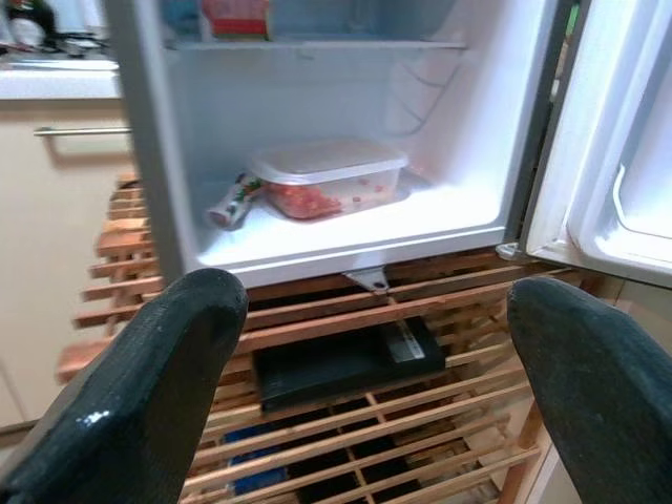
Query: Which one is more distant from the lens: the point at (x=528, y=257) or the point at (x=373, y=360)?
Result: The point at (x=373, y=360).
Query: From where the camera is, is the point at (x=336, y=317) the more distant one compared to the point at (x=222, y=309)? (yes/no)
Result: Yes.
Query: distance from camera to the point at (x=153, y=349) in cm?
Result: 6.4cm.
